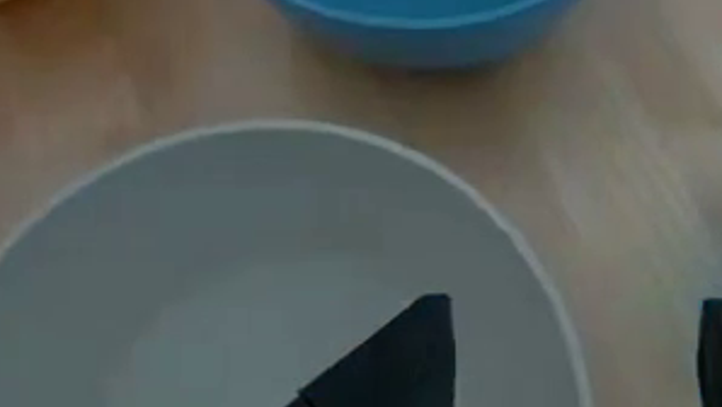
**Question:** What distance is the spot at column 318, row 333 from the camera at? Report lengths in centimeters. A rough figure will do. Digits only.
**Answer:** 27

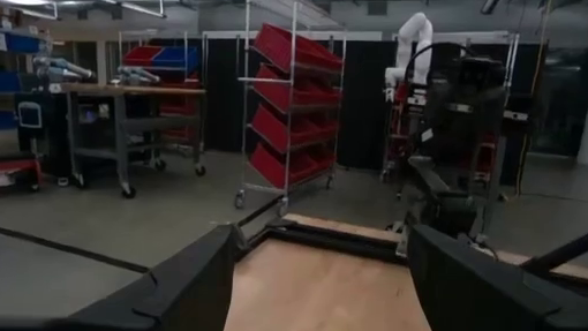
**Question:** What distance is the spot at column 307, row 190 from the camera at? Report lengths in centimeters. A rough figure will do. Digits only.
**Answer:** 393

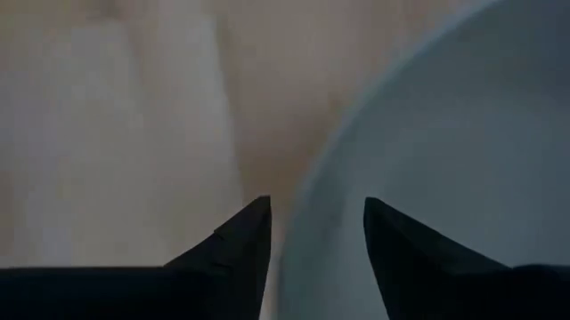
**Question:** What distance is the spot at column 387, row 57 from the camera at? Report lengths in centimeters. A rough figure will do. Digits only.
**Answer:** 13

